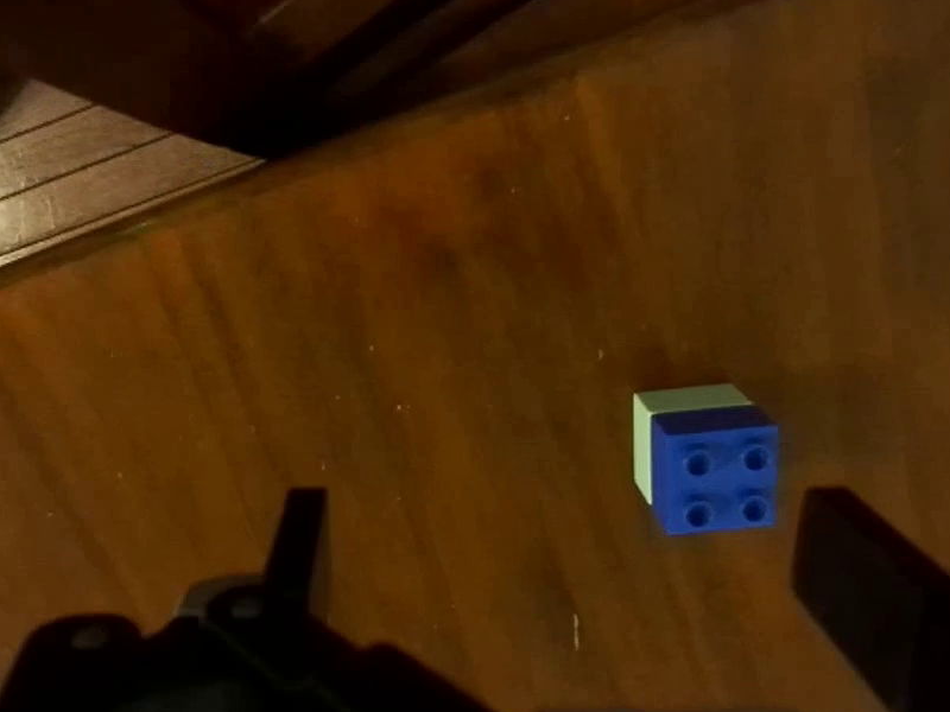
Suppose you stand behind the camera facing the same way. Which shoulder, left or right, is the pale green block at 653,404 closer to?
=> Right.
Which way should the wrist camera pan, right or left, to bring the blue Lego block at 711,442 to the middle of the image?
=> Right.
